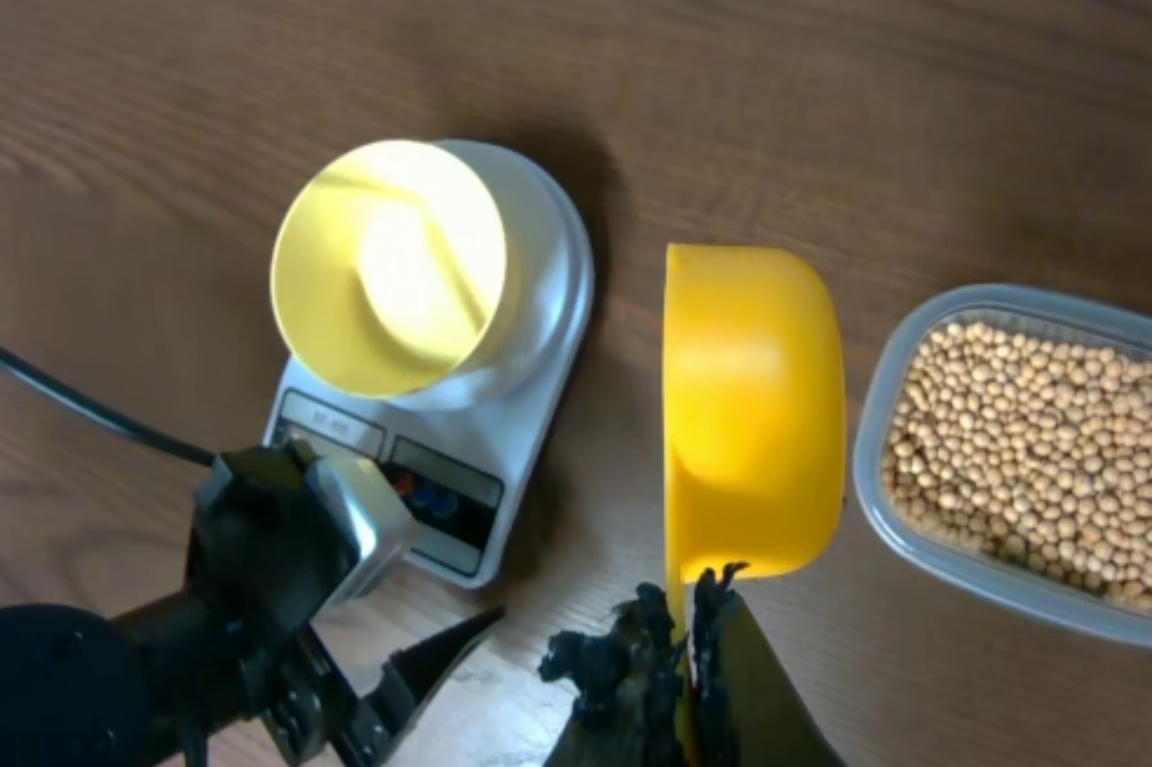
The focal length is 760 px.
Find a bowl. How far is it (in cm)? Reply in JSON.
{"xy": [1056, 317], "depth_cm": 30.2}
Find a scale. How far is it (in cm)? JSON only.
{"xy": [451, 435], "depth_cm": 39.5}
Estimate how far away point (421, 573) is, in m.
0.41
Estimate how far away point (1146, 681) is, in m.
0.34
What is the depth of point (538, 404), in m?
0.39
